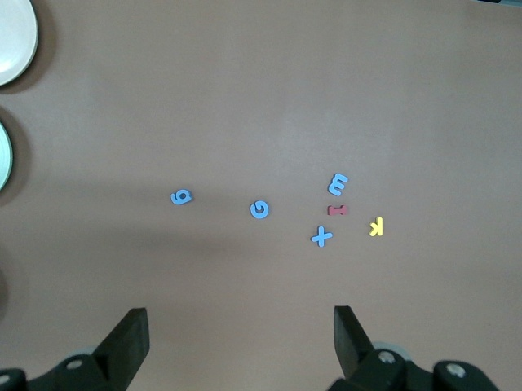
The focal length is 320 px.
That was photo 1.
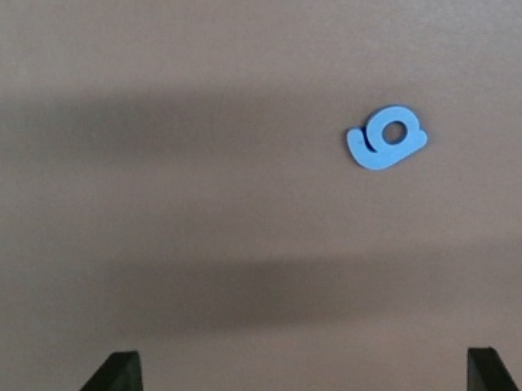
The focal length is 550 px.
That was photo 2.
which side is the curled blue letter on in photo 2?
right
